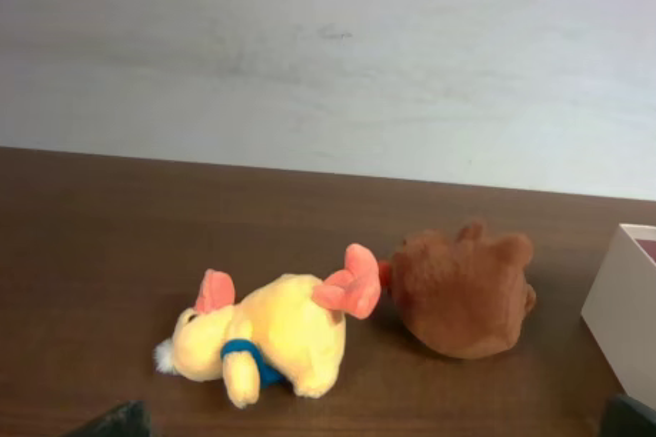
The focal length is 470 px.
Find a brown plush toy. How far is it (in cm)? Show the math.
Position in the image: (452, 279)
Endpoints: (390, 295), (530, 286)
Span in pixels = √((530 - 390)² + (295 - 286)²) = 140 px
True span ≈ 10.4 cm
Depth = focal length × true span / span in pixels = 470 × 10.4 / 140 = 34.9 cm
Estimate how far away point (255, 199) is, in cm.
54.4
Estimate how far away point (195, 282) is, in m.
0.401
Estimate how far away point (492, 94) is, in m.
0.582
